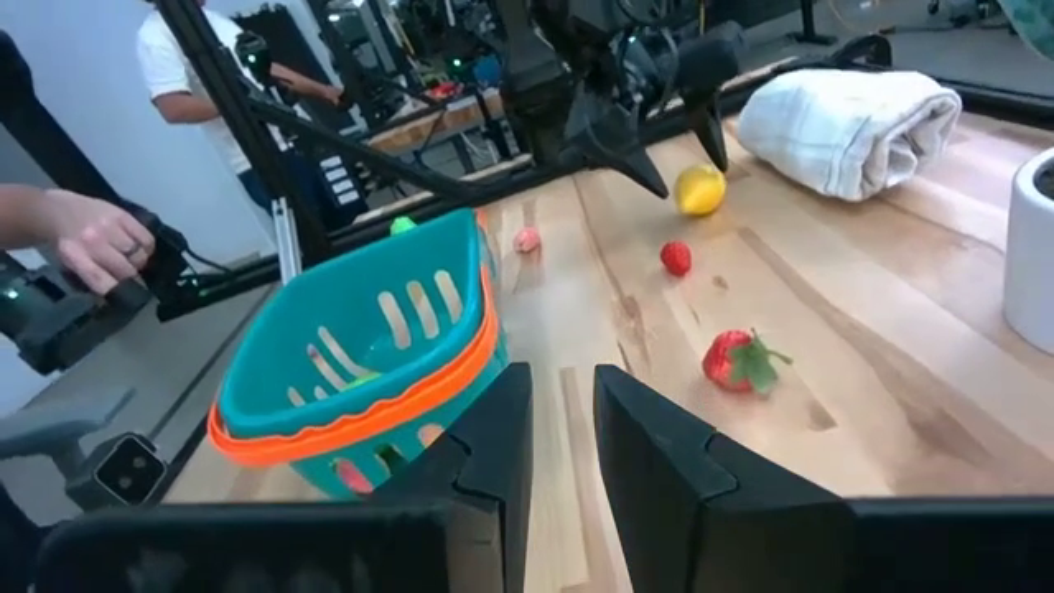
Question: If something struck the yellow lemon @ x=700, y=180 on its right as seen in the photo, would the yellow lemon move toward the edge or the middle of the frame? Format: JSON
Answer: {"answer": "the middle"}

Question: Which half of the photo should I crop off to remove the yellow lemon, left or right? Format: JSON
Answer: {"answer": "right"}

